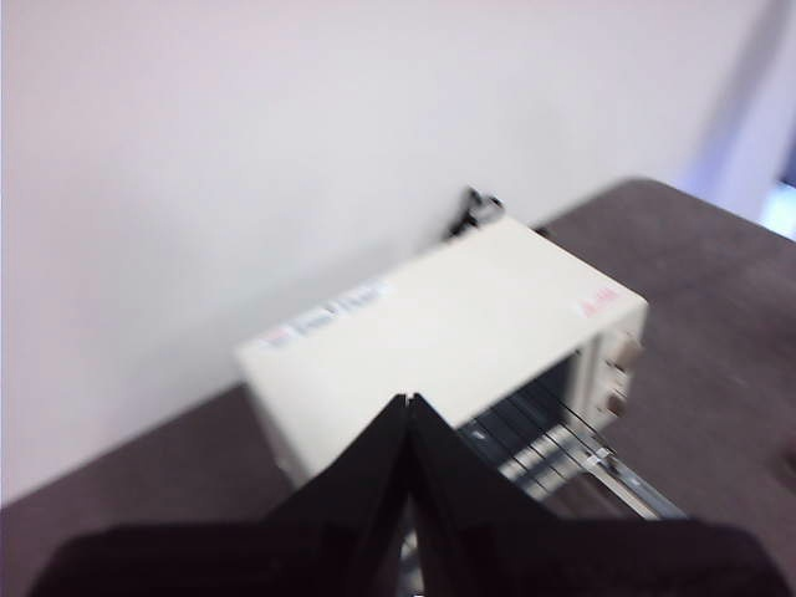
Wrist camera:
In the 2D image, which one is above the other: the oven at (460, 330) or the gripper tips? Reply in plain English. In the 2D image, the oven at (460, 330) is above the gripper tips.
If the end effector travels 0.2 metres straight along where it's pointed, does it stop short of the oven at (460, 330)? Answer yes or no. yes
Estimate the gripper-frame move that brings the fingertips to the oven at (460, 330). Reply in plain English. It's 0.050 metres right, 0.145 metres down and 0.389 metres forward in the gripper's frame.
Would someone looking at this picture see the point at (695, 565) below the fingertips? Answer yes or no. Yes.
